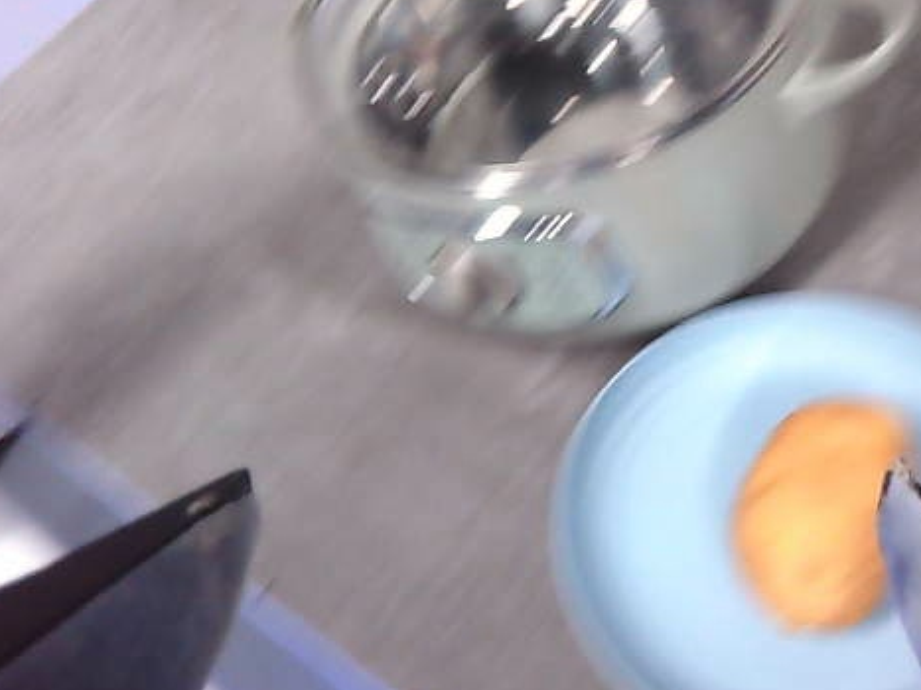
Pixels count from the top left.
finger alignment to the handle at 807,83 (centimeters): right by 9, then up by 3
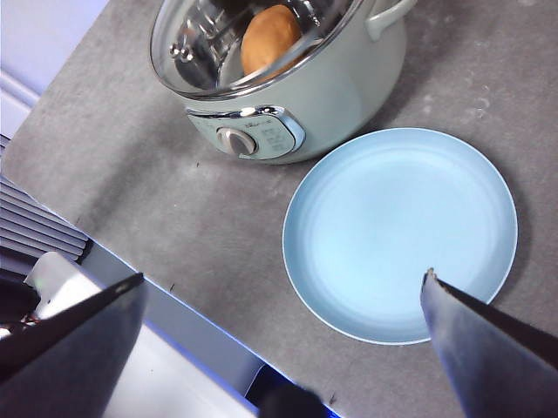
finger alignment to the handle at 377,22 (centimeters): right by 7, then up by 10
